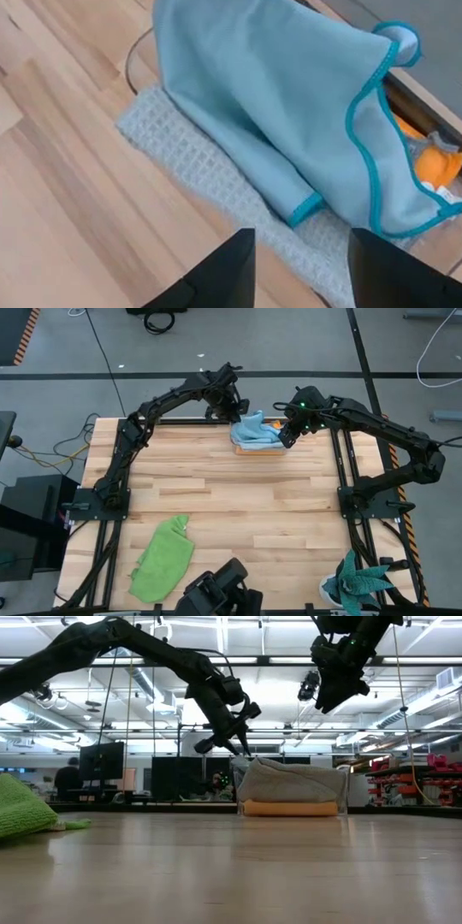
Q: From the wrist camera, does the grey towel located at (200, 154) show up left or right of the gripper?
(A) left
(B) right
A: A
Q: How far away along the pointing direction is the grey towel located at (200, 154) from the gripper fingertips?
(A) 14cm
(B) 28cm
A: A
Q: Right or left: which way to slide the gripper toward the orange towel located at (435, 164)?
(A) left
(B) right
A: B
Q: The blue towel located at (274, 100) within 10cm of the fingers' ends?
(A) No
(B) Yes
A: A
